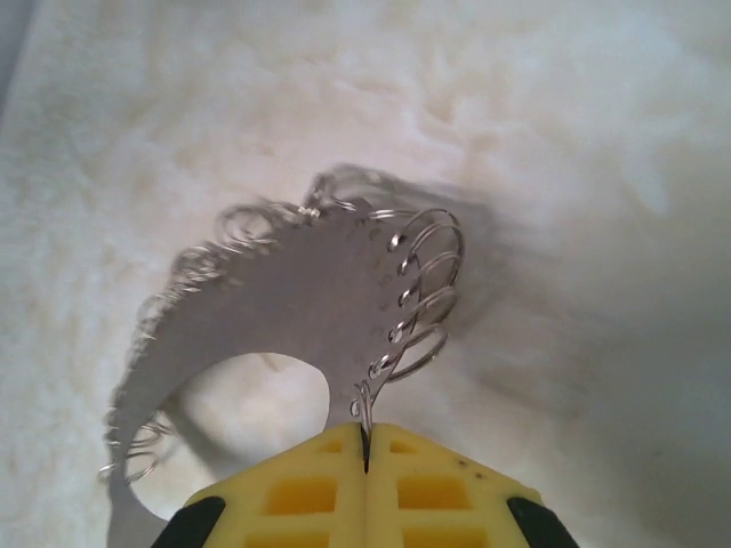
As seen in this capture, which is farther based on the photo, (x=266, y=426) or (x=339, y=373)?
(x=266, y=426)

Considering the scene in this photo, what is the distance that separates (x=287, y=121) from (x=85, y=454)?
0.21 metres

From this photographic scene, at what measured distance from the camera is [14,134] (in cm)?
45.1

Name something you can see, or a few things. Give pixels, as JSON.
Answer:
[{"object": "keyring", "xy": [286, 308]}]

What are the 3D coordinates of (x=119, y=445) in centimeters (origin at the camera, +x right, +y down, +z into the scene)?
(-12.3, 8.3, 22.2)

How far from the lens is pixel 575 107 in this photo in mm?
124

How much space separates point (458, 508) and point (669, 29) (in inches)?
4.95

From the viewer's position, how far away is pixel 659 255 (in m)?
0.11

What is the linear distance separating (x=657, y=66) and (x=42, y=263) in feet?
1.30

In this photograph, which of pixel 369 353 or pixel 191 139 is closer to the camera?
pixel 369 353

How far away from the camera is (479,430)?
12.4 cm

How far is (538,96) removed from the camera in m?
0.13

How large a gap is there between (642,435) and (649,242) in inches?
1.78

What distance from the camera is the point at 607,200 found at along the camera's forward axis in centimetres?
11.5

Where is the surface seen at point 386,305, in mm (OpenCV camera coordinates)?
(6, 8, 139)

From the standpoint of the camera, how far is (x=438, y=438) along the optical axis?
130mm

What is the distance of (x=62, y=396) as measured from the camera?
0.912ft

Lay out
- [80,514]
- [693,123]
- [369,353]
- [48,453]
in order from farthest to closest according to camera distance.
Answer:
[48,453] > [80,514] > [369,353] > [693,123]
